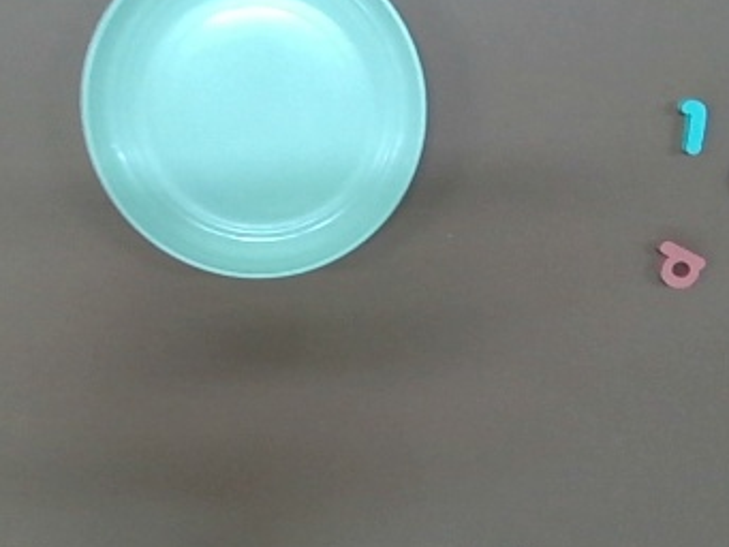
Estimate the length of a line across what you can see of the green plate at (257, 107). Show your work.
True size ≈ 19.7 cm
Edges: (82, 105), (426, 105)
Size in the image = 426 − 82 = 344 px
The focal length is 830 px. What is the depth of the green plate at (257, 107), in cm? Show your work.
Depth = focal length × true size / size in the image = 830 × 19.7 / 344 = 47.5 cm
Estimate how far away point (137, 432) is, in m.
0.562
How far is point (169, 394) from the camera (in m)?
0.554
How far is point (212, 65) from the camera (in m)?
0.488
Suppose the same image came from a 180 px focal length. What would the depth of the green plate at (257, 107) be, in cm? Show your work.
Depth = focal length × true size / size in the image = 180 × 19.7 / 344 = 10.3 cm
